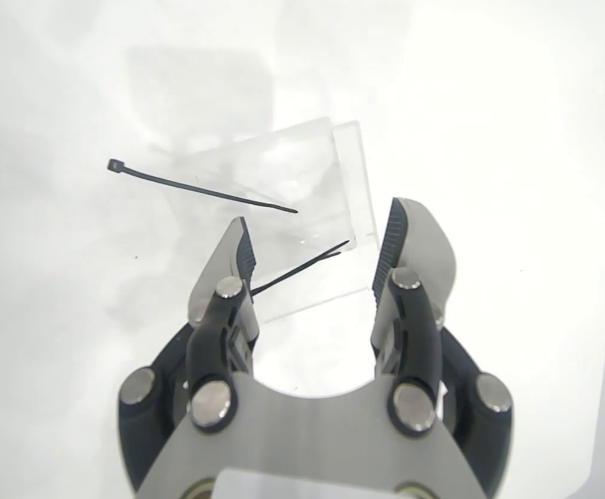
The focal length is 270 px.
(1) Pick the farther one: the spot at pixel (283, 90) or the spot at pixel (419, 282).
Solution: The spot at pixel (283, 90).
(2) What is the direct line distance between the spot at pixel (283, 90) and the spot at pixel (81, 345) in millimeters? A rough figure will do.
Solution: 208 mm.
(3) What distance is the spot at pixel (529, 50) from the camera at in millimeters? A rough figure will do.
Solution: 147 mm.
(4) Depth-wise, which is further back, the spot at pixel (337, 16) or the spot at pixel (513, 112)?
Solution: The spot at pixel (513, 112).
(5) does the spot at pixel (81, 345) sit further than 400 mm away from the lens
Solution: No.
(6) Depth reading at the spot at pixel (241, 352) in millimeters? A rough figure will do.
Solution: 82 mm.
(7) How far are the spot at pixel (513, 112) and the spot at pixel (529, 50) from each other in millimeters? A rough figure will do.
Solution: 37 mm.
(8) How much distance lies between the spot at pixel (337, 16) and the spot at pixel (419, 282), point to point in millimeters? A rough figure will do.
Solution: 143 mm.
